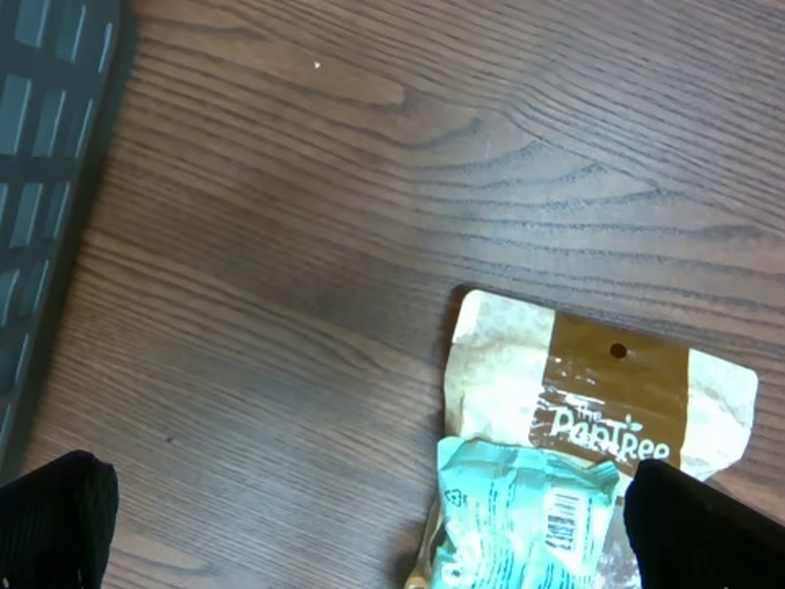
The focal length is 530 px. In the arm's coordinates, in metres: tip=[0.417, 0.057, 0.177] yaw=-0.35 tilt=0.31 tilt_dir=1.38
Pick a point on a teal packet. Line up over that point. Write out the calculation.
Teal packet: pixel (533, 516)
Going straight down, the gripper lands at: (380, 308)
Offset right in the picture ≈ 0.070 m
Offset up in the picture ≈ -0.084 m
Picture right, in the arm's axes = (cos(yaw), sin(yaw)) = (cos(-0.35), sin(-0.35)) = (0.939, -0.343)
Picture up, in the arm's axes = (-sin(yaw), cos(yaw)) = (0.343, 0.939)
Move = offset right × picture right + offset up × picture up = 0.070 × (0.939, -0.343) + (-0.084) × (0.343, 0.939) = (0.037, -0.103) m
Target = tip + move = (0.417, 0.057) + (0.037, -0.103) = (0.454, -0.046) m
Distance to move = √(0.037² + (-0.103)²) = 0.109 m
Lined up before the move (within 0.02 m)? 0.109 ≥ 0.02, so no
